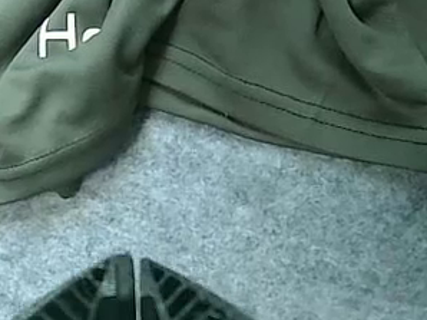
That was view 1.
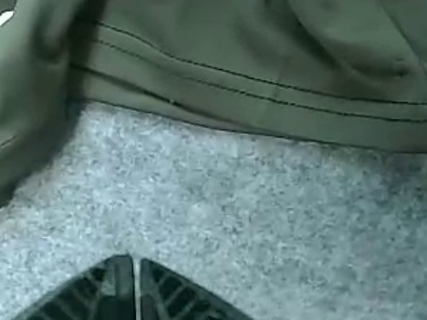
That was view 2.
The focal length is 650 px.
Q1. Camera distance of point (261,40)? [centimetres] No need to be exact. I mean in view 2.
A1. About 24 cm

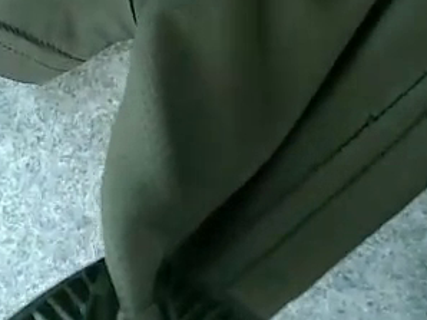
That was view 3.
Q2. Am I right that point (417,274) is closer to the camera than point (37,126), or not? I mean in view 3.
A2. Yep

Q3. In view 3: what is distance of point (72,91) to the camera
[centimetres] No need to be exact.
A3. About 23 cm

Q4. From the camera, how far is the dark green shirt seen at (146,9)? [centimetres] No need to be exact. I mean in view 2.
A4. About 23 cm

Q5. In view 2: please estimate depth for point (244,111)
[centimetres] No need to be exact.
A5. About 24 cm

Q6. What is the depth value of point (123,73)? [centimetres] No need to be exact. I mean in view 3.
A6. About 23 cm

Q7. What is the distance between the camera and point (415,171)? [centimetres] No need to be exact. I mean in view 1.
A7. About 27 cm

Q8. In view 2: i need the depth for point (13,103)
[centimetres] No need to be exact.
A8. About 23 cm

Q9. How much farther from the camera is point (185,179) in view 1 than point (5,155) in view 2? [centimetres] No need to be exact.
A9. 6 cm

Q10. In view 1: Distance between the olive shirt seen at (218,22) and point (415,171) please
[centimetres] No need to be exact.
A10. About 10 cm

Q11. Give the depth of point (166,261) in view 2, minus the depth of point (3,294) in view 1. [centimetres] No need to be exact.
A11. -4 cm

